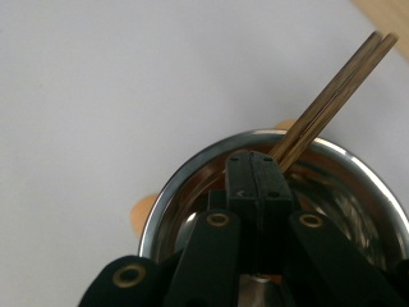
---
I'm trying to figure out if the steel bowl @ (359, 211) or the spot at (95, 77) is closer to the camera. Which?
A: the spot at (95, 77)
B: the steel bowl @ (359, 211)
B
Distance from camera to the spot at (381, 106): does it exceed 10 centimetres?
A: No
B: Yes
B
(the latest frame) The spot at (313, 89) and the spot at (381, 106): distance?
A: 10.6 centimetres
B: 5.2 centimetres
B
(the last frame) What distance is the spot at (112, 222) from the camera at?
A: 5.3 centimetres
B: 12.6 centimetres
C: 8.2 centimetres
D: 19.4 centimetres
D
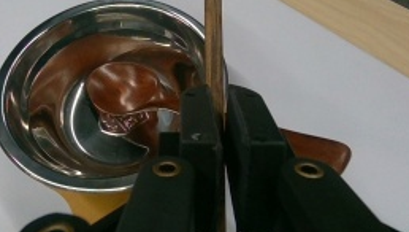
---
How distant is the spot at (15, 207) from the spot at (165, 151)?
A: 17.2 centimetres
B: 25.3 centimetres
A
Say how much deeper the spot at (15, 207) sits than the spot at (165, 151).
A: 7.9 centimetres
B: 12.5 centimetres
B
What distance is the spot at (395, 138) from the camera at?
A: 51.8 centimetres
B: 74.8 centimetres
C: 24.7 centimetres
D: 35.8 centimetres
C
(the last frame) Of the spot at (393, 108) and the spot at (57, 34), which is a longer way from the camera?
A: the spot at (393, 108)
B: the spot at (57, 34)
A
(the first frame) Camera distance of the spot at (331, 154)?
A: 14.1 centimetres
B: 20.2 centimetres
A
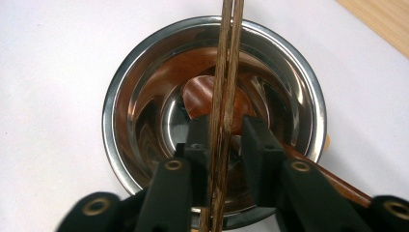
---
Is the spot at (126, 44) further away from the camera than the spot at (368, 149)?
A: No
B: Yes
B
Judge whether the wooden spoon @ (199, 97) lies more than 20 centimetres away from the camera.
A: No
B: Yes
A
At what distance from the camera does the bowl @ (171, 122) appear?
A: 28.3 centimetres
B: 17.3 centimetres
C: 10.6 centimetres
B
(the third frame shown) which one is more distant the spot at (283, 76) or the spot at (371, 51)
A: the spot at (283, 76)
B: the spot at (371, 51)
B
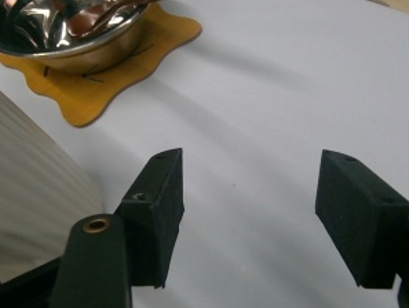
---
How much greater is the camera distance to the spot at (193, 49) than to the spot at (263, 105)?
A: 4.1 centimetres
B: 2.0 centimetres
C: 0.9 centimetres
A
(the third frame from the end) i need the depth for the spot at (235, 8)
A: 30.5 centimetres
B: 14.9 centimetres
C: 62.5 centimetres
A
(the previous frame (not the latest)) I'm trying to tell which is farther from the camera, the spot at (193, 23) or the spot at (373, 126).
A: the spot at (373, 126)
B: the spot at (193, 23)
A
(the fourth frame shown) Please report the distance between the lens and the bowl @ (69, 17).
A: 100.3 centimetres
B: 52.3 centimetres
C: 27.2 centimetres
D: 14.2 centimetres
C
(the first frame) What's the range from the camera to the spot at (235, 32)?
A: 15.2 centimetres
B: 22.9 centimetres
B
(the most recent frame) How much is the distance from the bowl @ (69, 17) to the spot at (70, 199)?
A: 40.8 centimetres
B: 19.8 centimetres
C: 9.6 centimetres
B
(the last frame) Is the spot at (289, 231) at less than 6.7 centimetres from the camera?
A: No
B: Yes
A
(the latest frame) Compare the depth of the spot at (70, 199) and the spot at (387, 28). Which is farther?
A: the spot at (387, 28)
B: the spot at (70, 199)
A
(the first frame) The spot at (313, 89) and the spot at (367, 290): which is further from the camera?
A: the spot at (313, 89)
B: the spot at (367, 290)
A
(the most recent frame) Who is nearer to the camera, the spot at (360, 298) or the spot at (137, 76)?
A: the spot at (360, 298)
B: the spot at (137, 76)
A
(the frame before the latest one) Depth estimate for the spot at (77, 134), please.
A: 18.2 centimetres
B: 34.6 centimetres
A
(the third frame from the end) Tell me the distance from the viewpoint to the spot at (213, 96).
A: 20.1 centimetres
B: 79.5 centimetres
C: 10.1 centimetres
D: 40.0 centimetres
C
